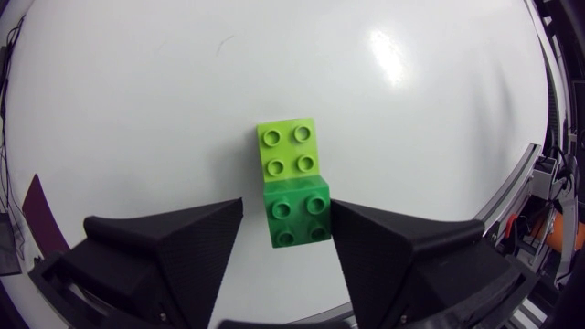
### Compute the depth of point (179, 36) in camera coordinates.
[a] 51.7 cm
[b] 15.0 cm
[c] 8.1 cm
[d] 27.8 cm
[b] 15.0 cm

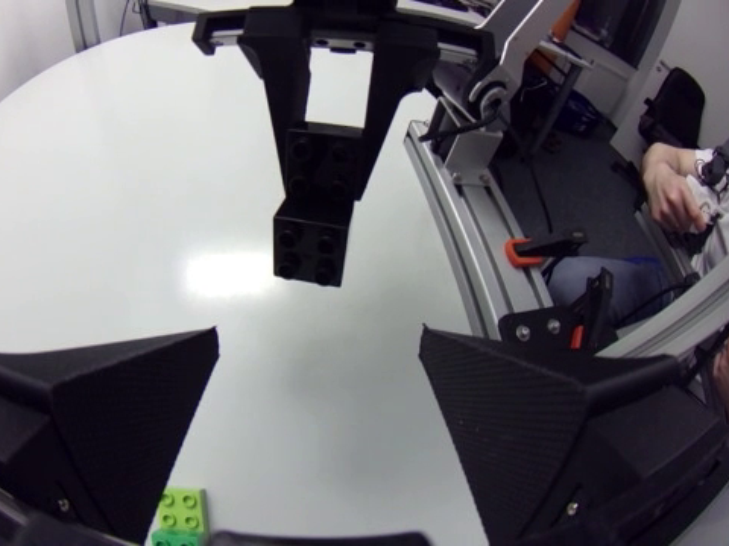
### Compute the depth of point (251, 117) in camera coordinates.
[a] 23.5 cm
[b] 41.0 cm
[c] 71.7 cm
[b] 41.0 cm

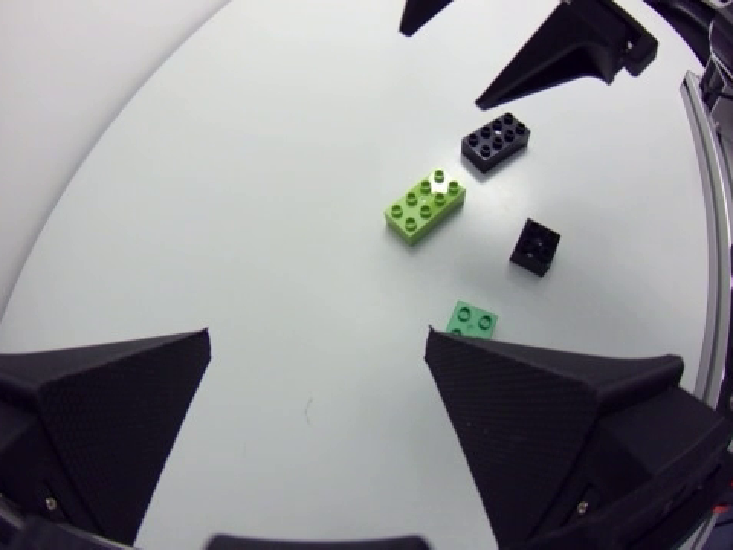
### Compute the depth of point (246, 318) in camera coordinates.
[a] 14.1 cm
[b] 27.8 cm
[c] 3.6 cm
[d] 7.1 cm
[b] 27.8 cm

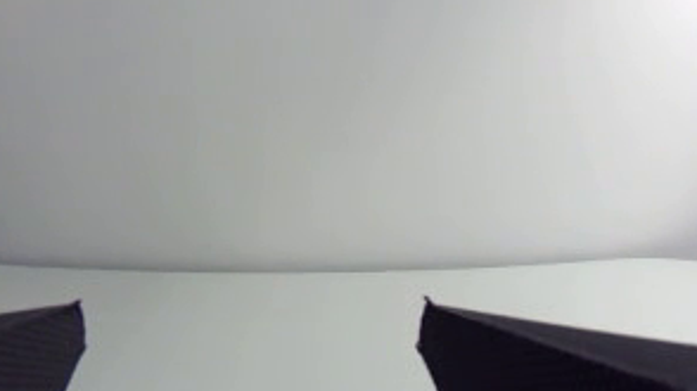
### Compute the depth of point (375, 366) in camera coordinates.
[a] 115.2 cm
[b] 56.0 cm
[b] 56.0 cm

